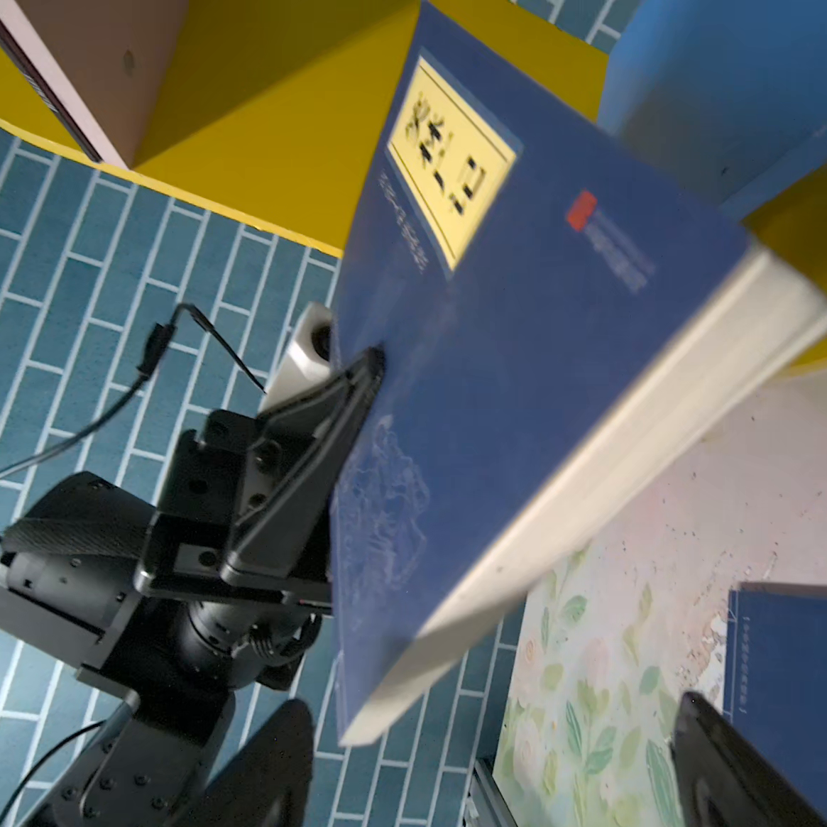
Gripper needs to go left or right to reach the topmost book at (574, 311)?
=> right
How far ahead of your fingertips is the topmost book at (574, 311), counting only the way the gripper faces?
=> 0.6 inches
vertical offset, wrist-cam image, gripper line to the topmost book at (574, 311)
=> 2.8 inches up
